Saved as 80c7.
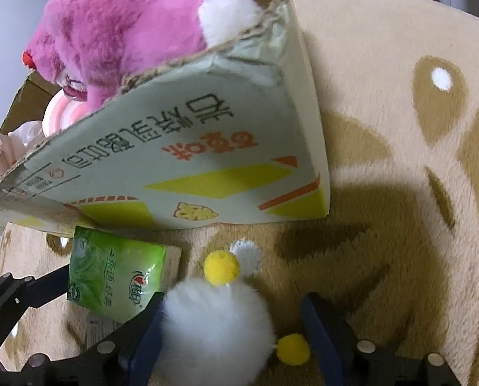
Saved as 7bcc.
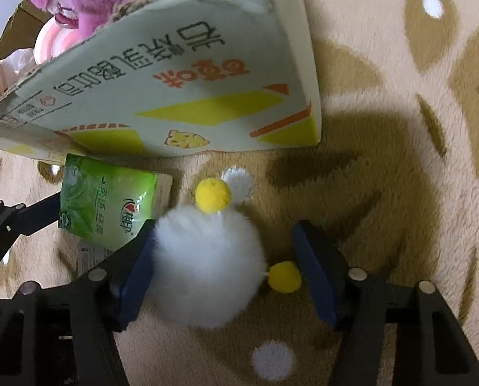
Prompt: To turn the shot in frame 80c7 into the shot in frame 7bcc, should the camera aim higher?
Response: no

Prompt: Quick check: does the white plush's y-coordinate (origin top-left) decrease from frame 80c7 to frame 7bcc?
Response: yes

